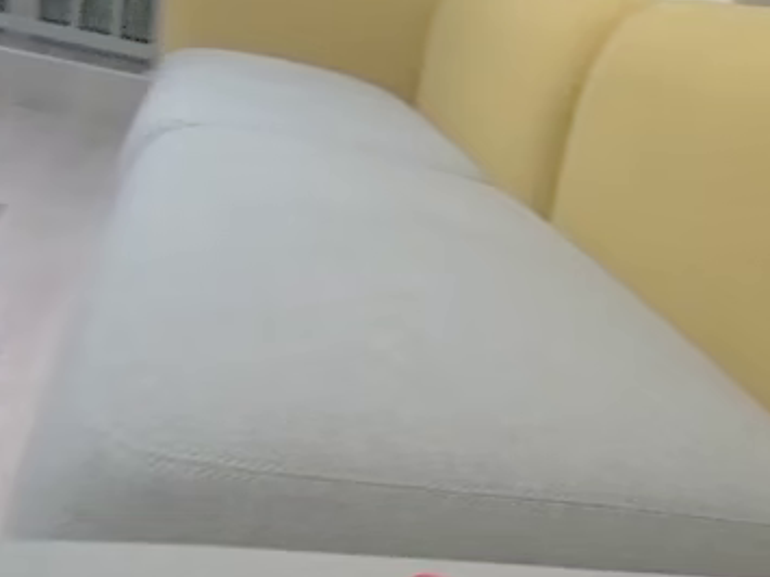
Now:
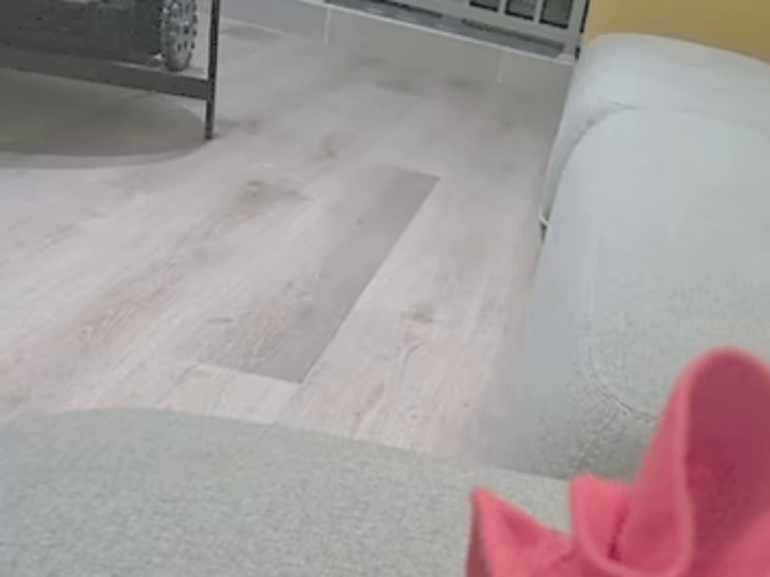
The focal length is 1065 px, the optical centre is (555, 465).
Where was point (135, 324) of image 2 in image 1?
out of view
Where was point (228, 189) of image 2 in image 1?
out of view
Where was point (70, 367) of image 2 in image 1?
out of view
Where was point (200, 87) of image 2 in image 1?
out of view
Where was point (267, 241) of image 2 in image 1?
out of view
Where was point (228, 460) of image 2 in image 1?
out of view
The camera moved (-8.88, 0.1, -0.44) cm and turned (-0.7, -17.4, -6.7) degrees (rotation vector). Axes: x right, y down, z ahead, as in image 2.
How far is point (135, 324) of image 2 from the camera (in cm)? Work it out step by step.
In image 1: out of view, so can't triangulate
Depth by eye ≈ 129.4 cm
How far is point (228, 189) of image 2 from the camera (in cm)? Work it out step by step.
In image 1: out of view, so can't triangulate
Depth by eye ≈ 181.3 cm
